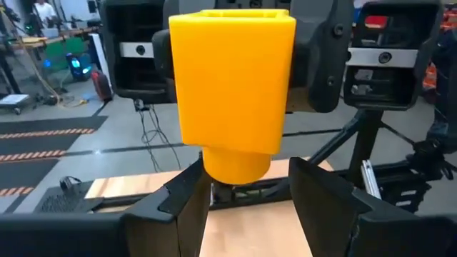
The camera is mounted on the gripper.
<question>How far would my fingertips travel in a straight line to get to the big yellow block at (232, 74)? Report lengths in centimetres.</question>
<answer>5.8 centimetres</answer>
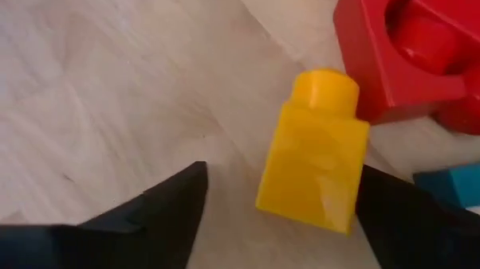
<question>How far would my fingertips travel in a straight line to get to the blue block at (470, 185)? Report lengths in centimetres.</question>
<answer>6.8 centimetres</answer>
